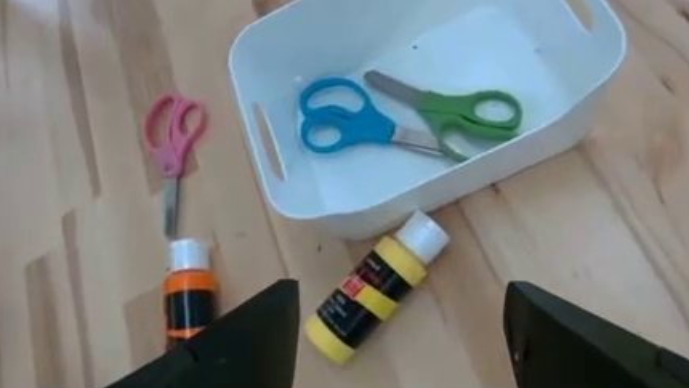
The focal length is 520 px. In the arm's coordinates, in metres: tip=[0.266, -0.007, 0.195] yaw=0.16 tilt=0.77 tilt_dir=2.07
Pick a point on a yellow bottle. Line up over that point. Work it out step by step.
Yellow bottle: pixel (359, 307)
Spot straight below the gripper: (489, 369)
Error right in the image ≈ -0.067 m
Error up in the image ≈ 0.034 m
Image right, in the arm's axes = (cos(yaw), sin(yaw)) = (cos(0.16), sin(0.16)) = (0.987, 0.159)
Image up, in the arm's axes = (-sin(yaw), cos(yaw)) = (-0.159, 0.987)
Move = error right · image right + error up · image up = -0.067 · (0.987, 0.159) + 0.034 · (-0.159, 0.987) = (-0.072, 0.023) m
New position = tip + move = (0.266, -0.007) + (-0.072, 0.023) = (0.194, 0.016) m
Length of the move = √((-0.072)² + 0.023²) = 0.076 m
Lined up before moving (within 0.02 m)? 0.076 ≥ 0.02, so no
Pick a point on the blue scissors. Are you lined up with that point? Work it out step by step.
Blue scissors: pixel (362, 127)
Spot straight below the gripper: (489, 369)
Error right in the image ≈ -0.070 m
Error up in the image ≈ 0.159 m
Image right, in the arm's axes = (cos(yaw), sin(yaw)) = (cos(0.16), sin(0.16)) = (0.987, 0.159)
Image up, in the arm's axes = (-sin(yaw), cos(yaw)) = (-0.159, 0.987)
Move = error right · image right + error up · image up = -0.070 · (0.987, 0.159) + 0.159 · (-0.159, 0.987) = (-0.094, 0.146) m
New position = tip + move = (0.266, -0.007) + (-0.094, 0.146) = (0.172, 0.139) m
Length of the move = √((-0.094)² + 0.146²) = 0.174 m
Lined up (within 0.02 m)? 0.174 ≥ 0.02, so no
